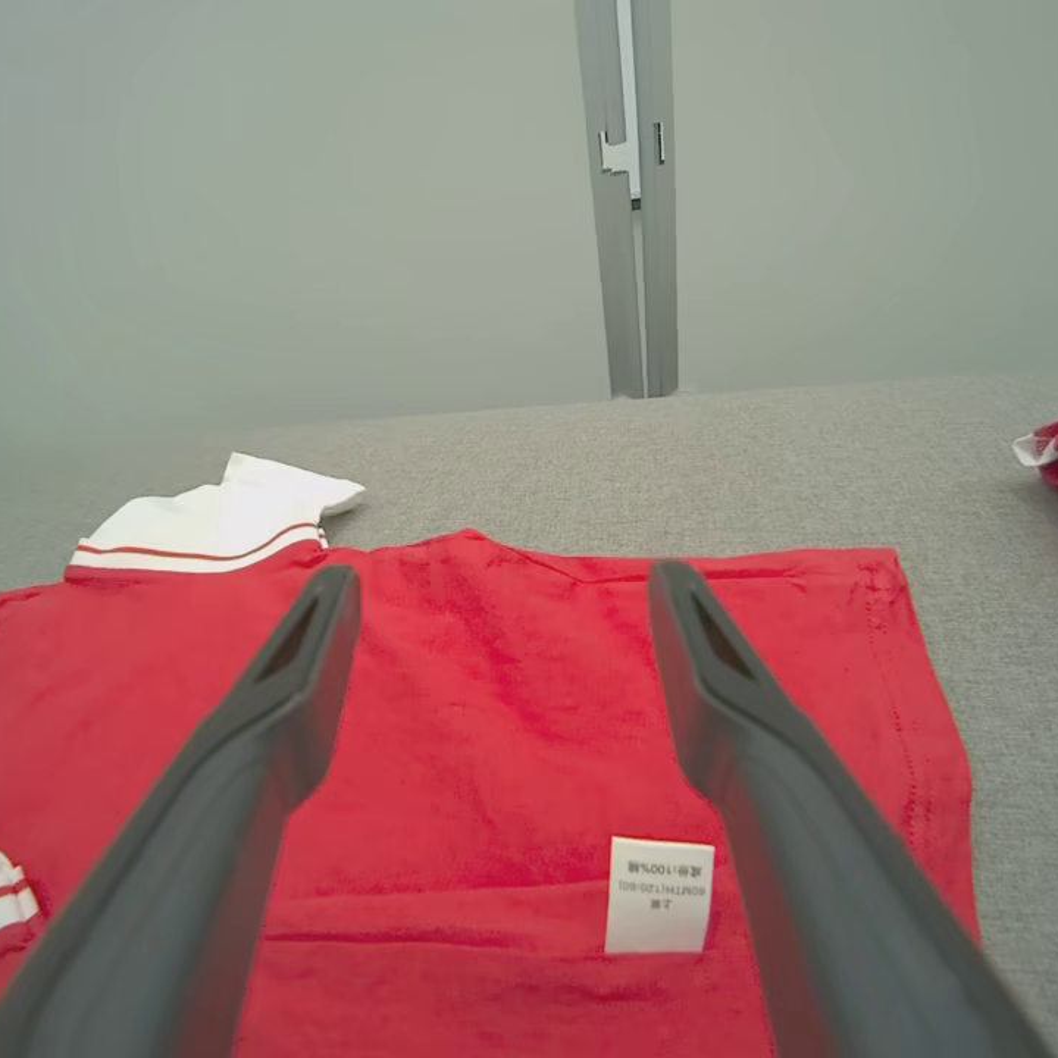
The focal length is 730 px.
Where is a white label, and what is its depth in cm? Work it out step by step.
Position in the image: (659, 894)
Edges: (609, 895), (710, 901)
Span in pixels = √((710 − 609)² + (901 − 895)²) = 101 px
Actual span ≈ 2.6 cm
Distance = focal length × actual span ÷ span in pixels = 730 × 2.6 ÷ 101 = 18.8 cm
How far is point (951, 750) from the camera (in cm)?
22.0
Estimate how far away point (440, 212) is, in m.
0.733
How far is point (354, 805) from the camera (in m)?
0.247
